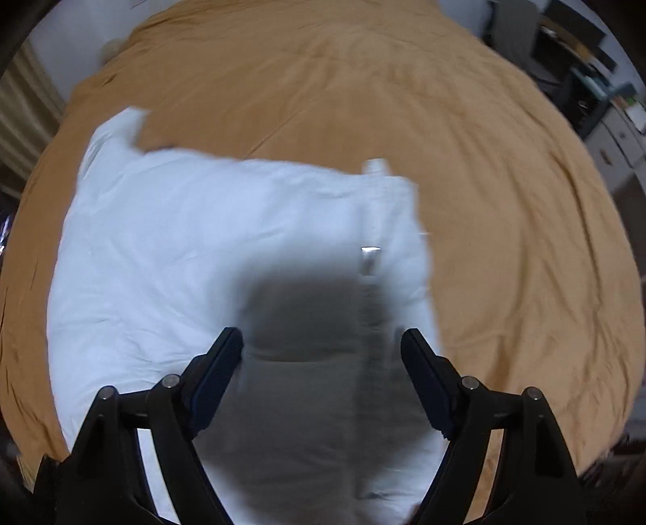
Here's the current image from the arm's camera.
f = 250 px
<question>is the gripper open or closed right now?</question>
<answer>open</answer>
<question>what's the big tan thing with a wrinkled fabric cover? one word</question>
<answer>bed</answer>
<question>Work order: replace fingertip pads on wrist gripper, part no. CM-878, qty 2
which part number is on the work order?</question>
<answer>CM-878</answer>
<question>For this image, determine the depth of the spot at 194,259.</question>
<answer>13.6 centimetres.</answer>
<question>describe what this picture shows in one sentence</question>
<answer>A black two-finger gripper is held over a puffy white fabric item lying on a bed with a tan cover, with a desk and drawers in the background.</answer>
